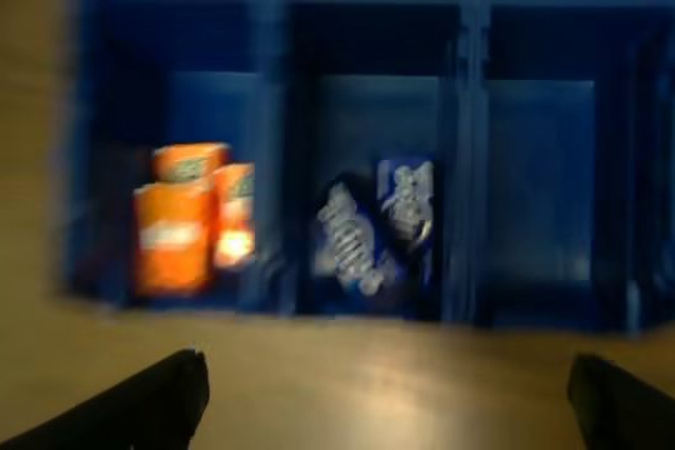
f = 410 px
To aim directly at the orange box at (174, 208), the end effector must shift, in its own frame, down.
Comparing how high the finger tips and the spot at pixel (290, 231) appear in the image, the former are lower.
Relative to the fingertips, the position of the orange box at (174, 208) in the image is higher.
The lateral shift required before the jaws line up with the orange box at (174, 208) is 5.1 inches left.
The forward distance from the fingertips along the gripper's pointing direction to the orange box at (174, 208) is 5.5 inches.
